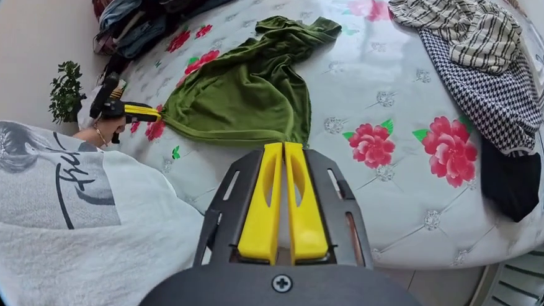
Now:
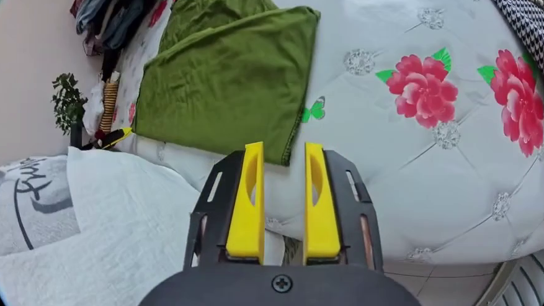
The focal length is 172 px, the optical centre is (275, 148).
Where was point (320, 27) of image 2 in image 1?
[312, 98]
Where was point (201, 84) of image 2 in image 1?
[217, 115]
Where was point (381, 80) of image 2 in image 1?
[345, 138]
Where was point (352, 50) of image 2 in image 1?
[330, 117]
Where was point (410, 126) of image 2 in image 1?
[360, 166]
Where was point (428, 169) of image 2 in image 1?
[371, 193]
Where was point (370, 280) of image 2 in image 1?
on the gripper
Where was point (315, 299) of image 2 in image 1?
on the gripper
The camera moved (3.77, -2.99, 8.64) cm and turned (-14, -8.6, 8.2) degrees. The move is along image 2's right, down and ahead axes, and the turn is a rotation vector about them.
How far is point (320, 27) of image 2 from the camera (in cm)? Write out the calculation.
Match in image 1: (312, 98)
Lens distortion: too large to triangulate
Depth: about 16.4 cm
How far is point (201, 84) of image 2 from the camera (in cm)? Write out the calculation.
Match in image 1: (217, 115)
Lens distortion: too large to triangulate
Depth: about 24.6 cm
